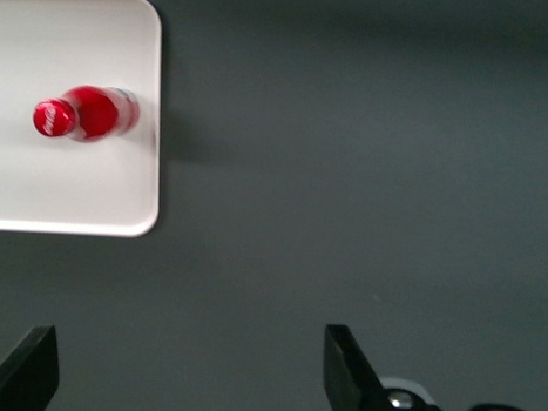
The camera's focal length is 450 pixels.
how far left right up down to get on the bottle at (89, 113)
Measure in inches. left by 3.5 in; up by 3.1 in
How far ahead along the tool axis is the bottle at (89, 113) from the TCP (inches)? 8.1 in
